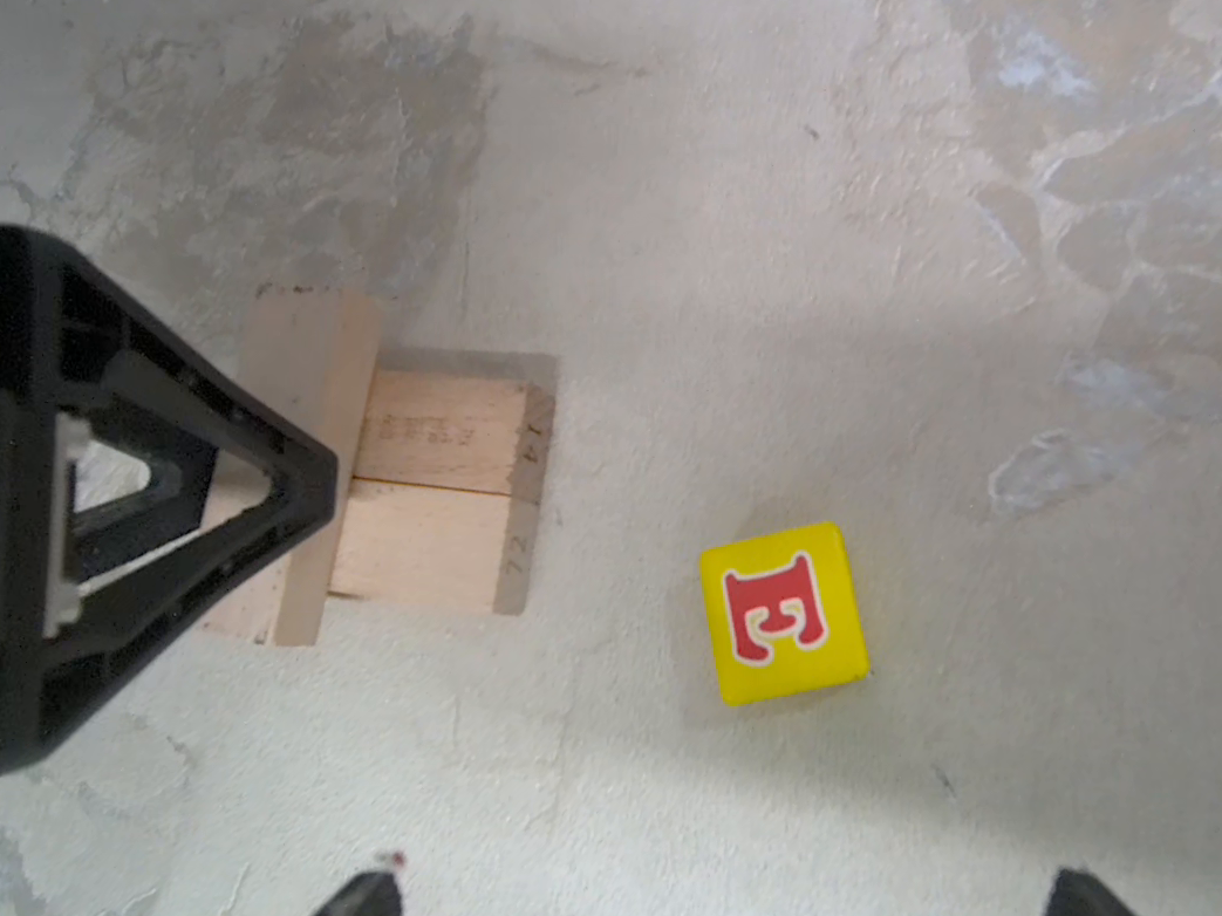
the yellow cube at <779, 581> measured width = 1 in
